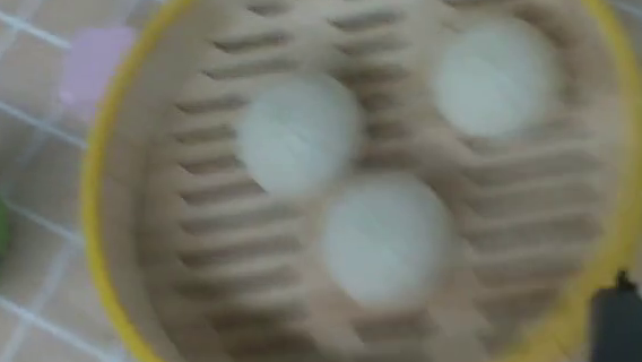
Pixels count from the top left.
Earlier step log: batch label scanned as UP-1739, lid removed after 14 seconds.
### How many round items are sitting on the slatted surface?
There are three round items on the slatted surface.

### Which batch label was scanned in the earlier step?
The batch label scanned was UP-1739.

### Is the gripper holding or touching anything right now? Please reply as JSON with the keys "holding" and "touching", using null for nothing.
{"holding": null, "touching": null}

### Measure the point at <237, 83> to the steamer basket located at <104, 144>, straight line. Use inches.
2.4

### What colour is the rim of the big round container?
Bright yellow

